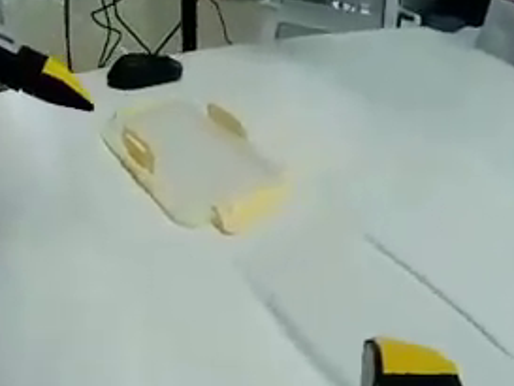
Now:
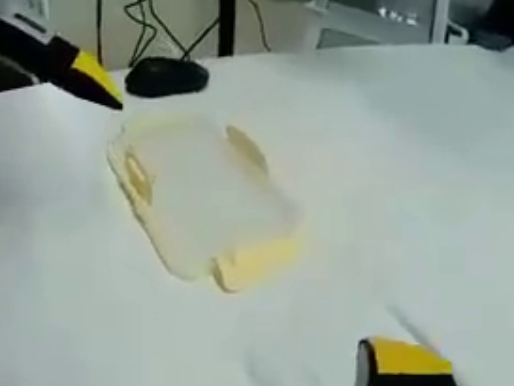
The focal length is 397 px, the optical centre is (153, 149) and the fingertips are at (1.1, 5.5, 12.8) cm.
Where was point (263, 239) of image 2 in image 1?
[254, 192]
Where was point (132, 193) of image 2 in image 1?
[132, 164]
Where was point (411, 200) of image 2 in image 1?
[378, 157]
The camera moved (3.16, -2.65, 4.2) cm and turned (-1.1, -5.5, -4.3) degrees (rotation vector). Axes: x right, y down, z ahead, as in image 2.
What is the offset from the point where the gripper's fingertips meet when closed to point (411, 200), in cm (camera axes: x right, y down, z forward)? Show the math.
In image 1: (378, 157)
Lens distortion: too large to triangulate
Depth by eye ≈ 29.1 cm
Right of the camera ≈ 22.5 cm
Down from the camera ≈ 4.4 cm
Offset = (right, down, depth) - fingertips = (22.5, 4.4, 29.1) - (1.1, 5.5, 12.8) = (21.4, -1.1, 16.3) cm
Would closing now pinch that exact spot? no
